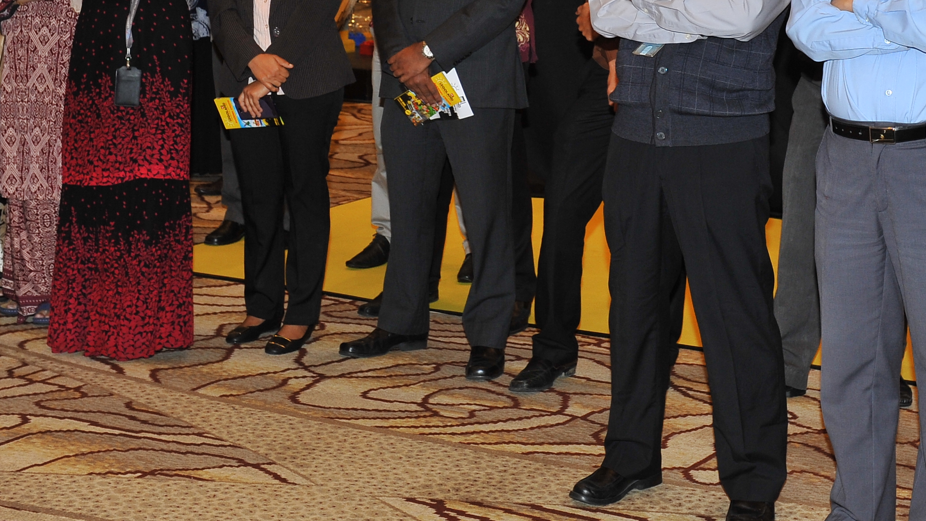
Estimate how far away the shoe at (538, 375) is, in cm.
621.8
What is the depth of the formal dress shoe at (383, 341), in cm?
642.8
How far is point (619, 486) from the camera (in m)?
5.208
